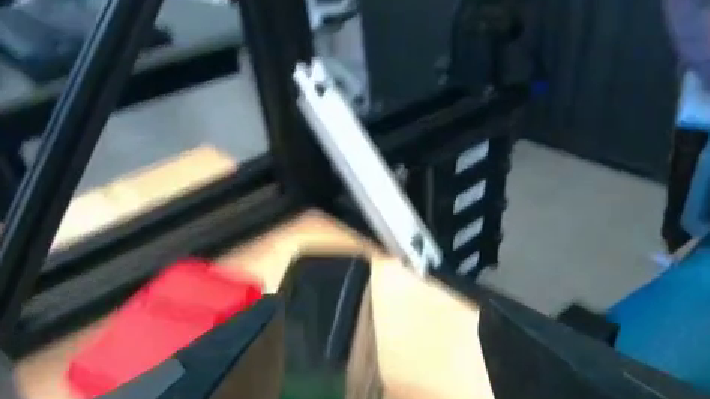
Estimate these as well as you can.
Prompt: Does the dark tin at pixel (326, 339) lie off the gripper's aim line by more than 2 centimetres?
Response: Yes

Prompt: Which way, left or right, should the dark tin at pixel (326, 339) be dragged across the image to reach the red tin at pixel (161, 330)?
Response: Left

